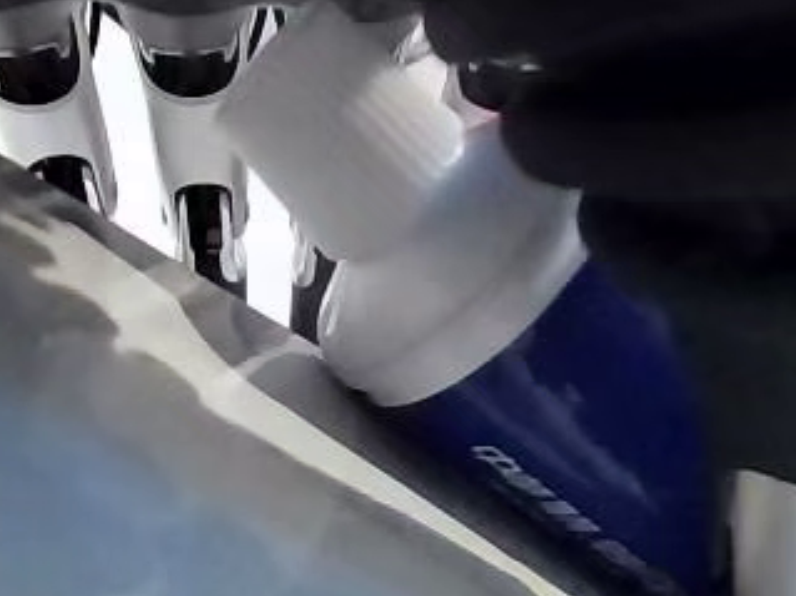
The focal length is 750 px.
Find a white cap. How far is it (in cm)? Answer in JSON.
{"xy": [353, 143], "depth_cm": 10.5}
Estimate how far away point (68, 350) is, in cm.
6.8
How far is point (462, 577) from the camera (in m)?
0.10
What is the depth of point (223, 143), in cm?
10.2
